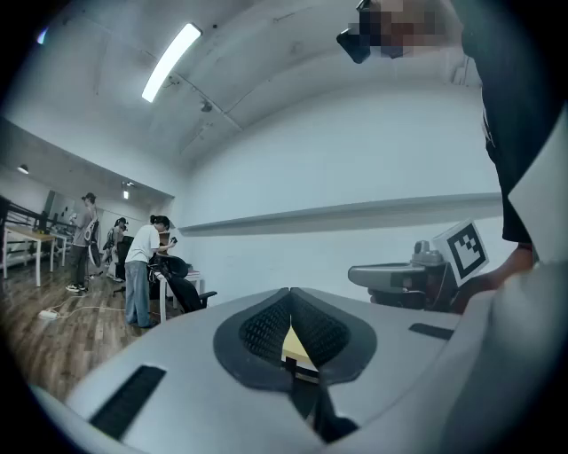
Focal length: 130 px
The depth of pixel (349, 204) is 90 centimetres.
The straight-line distance between pixel (248, 286) and pixel (280, 105) is 238 centimetres.
The 3D distance between pixel (186, 116) and pixel (321, 254) comes to 291 centimetres.
The picture puts pixel (321, 254) at a depth of 107 centimetres.
Pixel (345, 242) appears at a camera distance of 101 centimetres.
The distance from the camera to pixel (186, 116) comes out to 157 centimetres.
